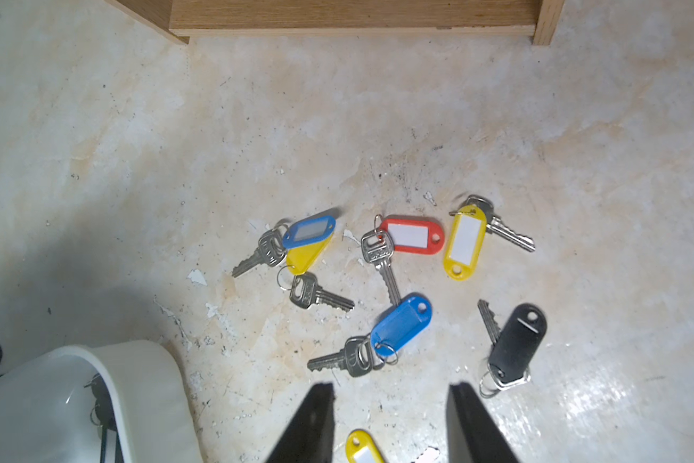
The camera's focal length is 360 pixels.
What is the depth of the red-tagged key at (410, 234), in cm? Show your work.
True size: about 4.0 cm
Edges: (388, 232), (444, 238)
Apparent size = sqrt((444 - 388)^2 + (238 - 232)^2) = 56 px
Depth = focal length * true size / apparent size = 360 * 4.0 / 56 = 25.7 cm
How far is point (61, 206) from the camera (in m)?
0.364
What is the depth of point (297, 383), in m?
0.275
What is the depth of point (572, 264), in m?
0.231
